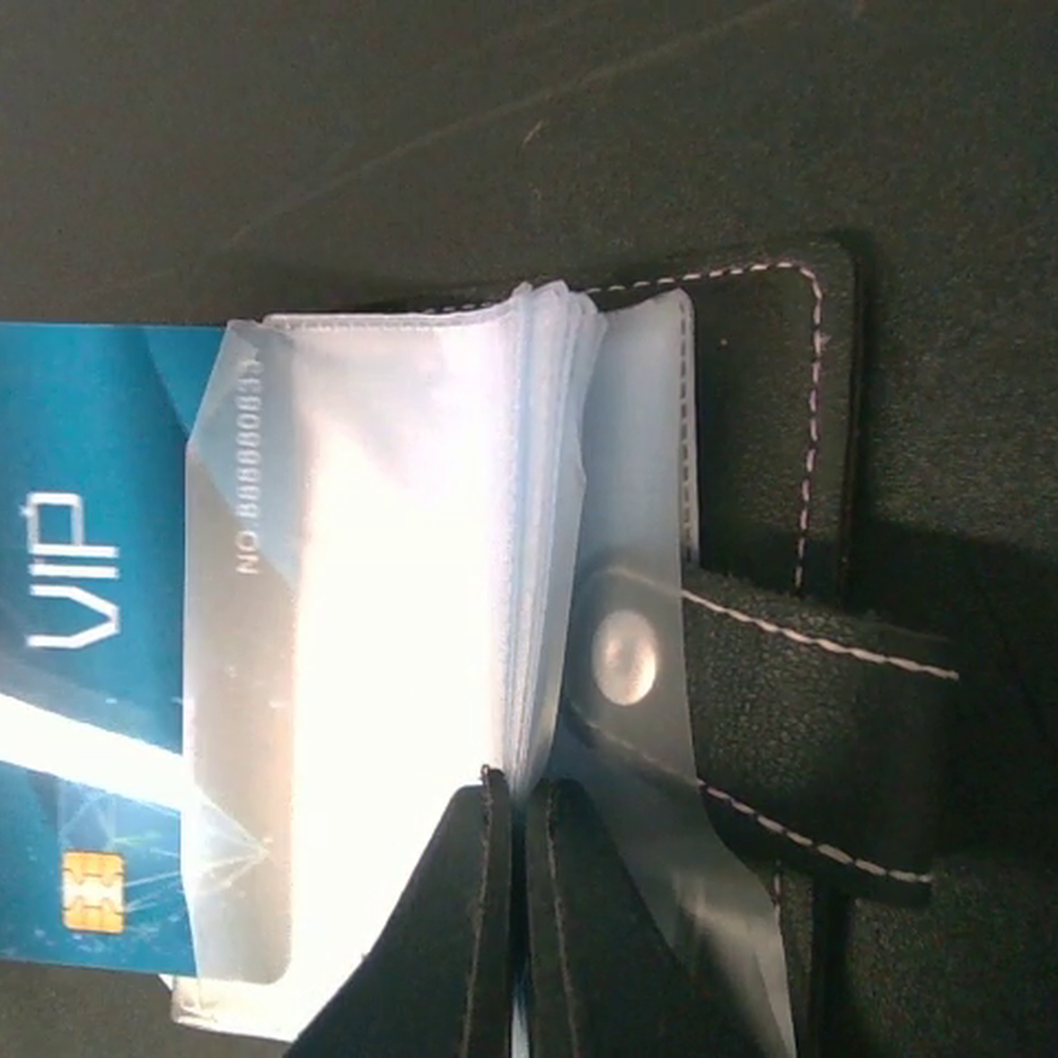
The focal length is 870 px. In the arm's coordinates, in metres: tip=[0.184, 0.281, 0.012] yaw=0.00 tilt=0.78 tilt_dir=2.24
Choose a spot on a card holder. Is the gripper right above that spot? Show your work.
Card holder: at (395, 549)
Where the gripper would land: (555, 819)
Offset right in the picture ≈ -0.012 m
Offset up in the picture ≈ 0.031 m
Picture right, in the arm's axes = (cos(yaw), sin(yaw)) = (cos(0.00), sin(0.00)) = (1.000, 0.000)
Picture up, in the arm's axes = (-sin(yaw), cos(yaw)) = (0.000, 1.000)
Move = offset right · picture right + offset up · picture up = -0.012 · (1.000, 0.000) + 0.031 · (0.000, 1.000) = (-0.012, 0.031) m
Target = tip + move = (0.184, 0.281) + (-0.012, 0.031) = (0.172, 0.312) m
Length of the move = √((-0.012)² + 0.031²) = 0.033 m
Lined up (within 0.02 m)? 0.033 ≥ 0.02, so no
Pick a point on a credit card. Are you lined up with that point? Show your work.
Credit card: at (42, 640)
Where the gripper would land: (555, 819)
Offset right in the picture ≈ -0.059 m
Offset up in the picture ≈ 0.021 m
Picture right, in the arm's axes = (cos(yaw), sin(yaw)) = (cos(0.00), sin(0.00)) = (1.000, 0.000)
Picture up, in the arm's axes = (-sin(yaw), cos(yaw)) = (0.000, 1.000)
Move = offset right · picture right + offset up · picture up = -0.059 · (1.000, 0.000) + 0.021 · (0.000, 1.000) = (-0.059, 0.021) m
Target = tip + move = (0.184, 0.281) + (-0.059, 0.021) = (0.125, 0.302) m
Length of the move = √((-0.059)² + 0.021²) = 0.063 m
Lined up (within 0.02 m)? 0.063 ≥ 0.02, so no
